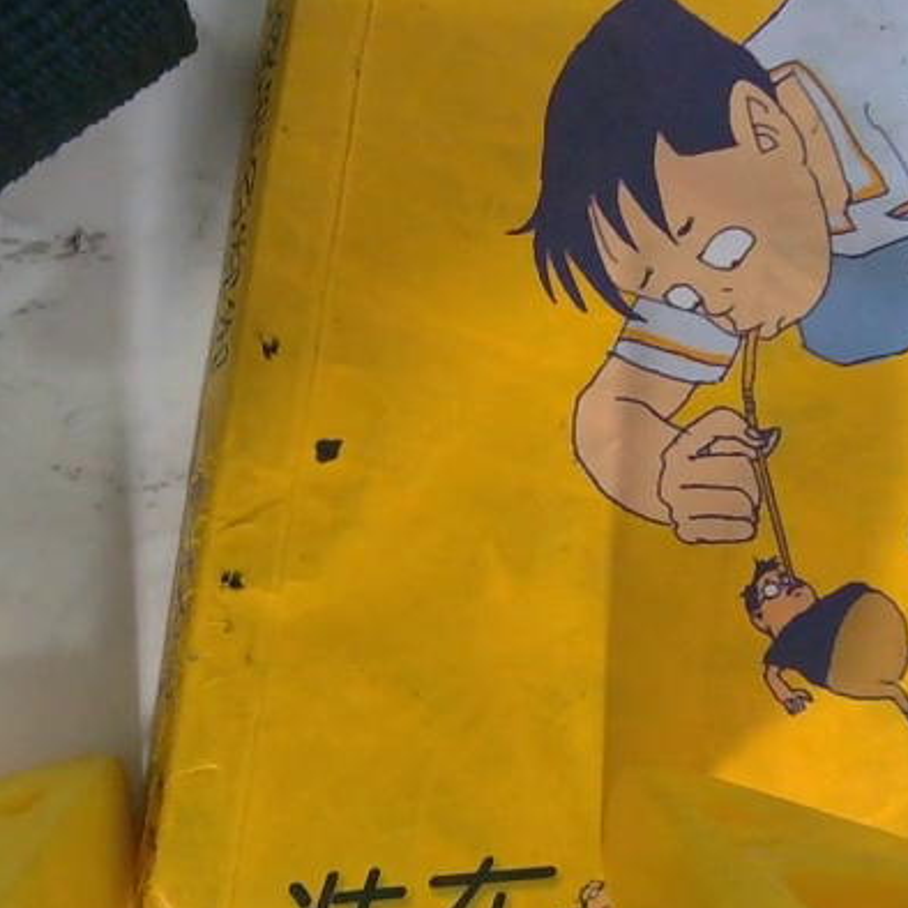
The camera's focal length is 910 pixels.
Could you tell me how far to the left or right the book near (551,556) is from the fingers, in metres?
Right: 0.020 m
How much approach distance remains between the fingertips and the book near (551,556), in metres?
0.016 m
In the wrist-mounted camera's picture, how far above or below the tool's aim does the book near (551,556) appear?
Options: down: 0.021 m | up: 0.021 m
up: 0.021 m
